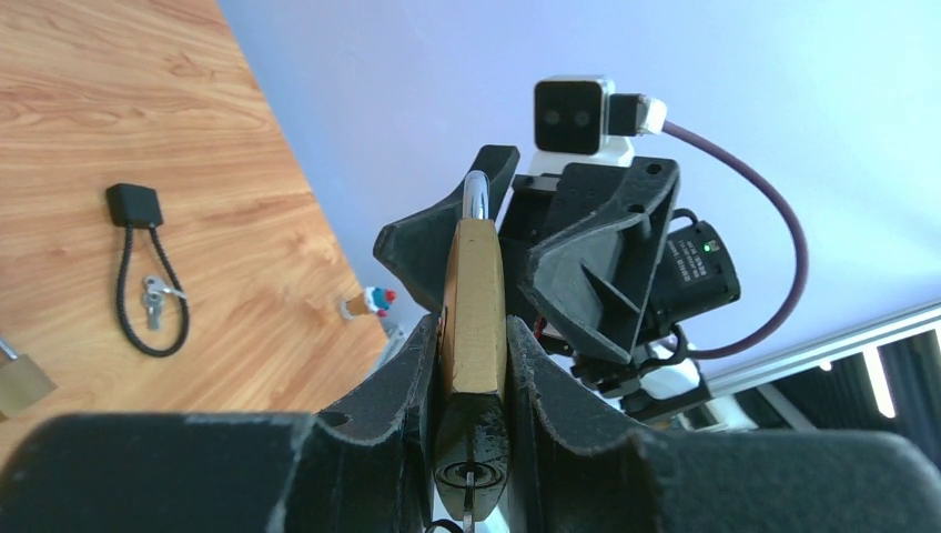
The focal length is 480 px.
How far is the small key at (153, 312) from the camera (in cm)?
39.2
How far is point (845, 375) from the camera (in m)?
4.04
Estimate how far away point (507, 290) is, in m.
0.24
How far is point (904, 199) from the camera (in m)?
0.71
